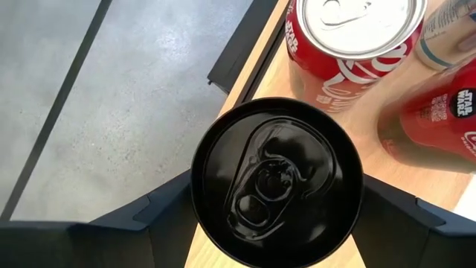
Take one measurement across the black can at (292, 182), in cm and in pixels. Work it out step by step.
Real size: about 6.1 cm
Endpoints: (192, 182), (362, 182)
Apparent size = 362 - 192 = 170 px
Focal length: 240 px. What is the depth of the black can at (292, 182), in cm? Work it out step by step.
Distance from the camera = focal length * real size / apparent size = 240 * 6.1 / 170 = 8.6 cm
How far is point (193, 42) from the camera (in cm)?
118.6
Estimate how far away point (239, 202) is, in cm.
9.0
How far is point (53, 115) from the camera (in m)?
1.34
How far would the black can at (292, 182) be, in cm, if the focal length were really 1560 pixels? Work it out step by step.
Distance from the camera = focal length * real size / apparent size = 1560 * 6.1 / 170 = 56.0 cm
